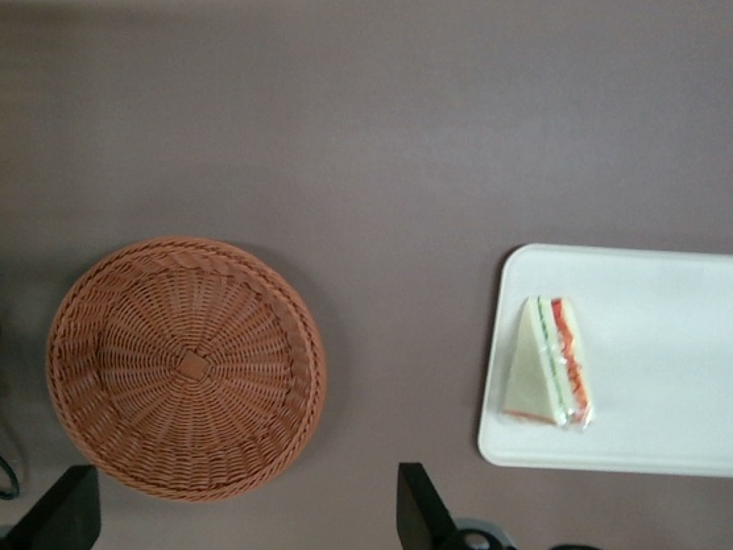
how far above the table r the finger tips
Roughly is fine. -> To bring its tips level with the table, the hand must descend 0.41 m.
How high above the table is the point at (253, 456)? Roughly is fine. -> The point at (253, 456) is 0.03 m above the table.
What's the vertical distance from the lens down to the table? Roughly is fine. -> The lens's height over the table is 0.56 m.
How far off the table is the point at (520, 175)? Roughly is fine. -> Relative to the table, the height of the point at (520, 175) is 0.00 m.
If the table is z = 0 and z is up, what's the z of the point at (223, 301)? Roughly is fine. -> Measured up from the table, the point at (223, 301) is at 0.02 m.
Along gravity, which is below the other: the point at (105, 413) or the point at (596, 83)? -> Of the point at (105, 413) and the point at (596, 83), the point at (596, 83) is lower.
